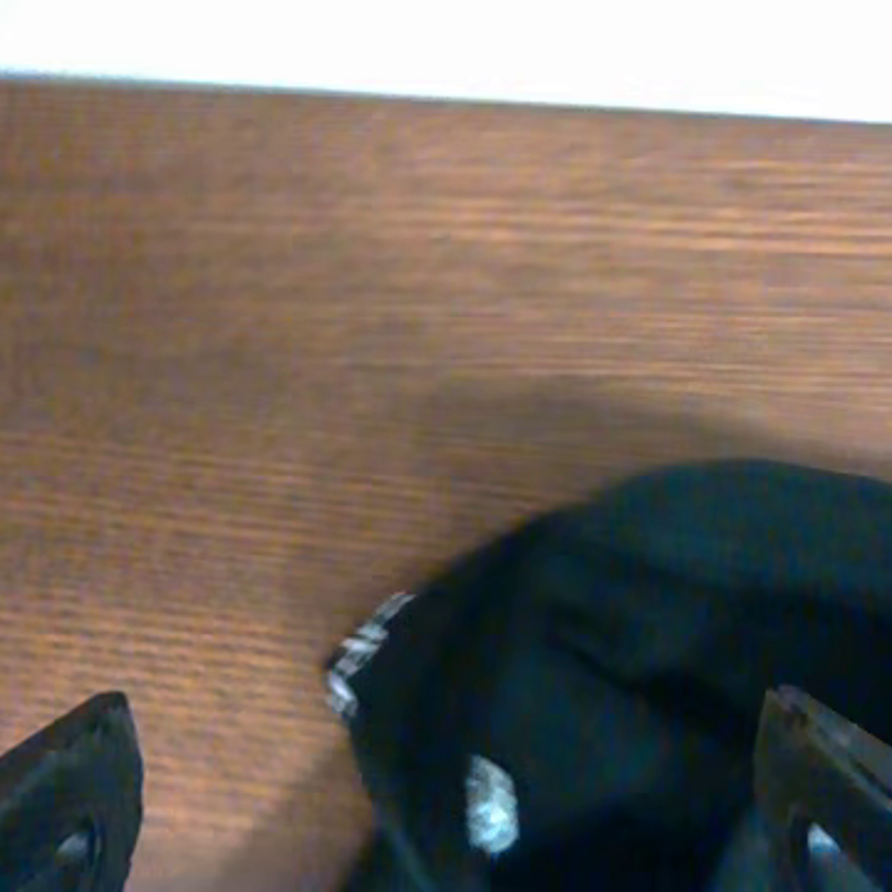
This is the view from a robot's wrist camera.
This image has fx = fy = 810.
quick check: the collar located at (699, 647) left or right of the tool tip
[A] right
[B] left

A

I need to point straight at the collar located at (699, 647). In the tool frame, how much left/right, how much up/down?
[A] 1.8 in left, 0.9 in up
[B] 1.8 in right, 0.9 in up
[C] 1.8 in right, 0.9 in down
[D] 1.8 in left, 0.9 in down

C

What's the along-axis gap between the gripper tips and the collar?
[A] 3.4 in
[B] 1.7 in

B

